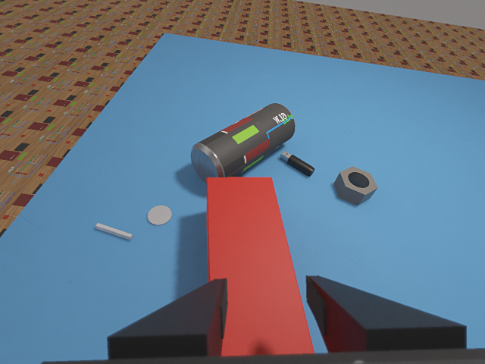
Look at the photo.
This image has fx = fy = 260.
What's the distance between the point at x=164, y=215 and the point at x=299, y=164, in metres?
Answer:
0.17 m
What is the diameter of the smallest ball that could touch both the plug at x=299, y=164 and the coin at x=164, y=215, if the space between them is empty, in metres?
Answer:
0.15 m
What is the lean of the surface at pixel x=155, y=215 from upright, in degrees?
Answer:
90°
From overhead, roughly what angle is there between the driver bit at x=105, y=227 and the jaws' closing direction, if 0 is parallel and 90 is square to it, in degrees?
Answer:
18°
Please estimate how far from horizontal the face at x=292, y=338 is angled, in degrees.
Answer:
0°
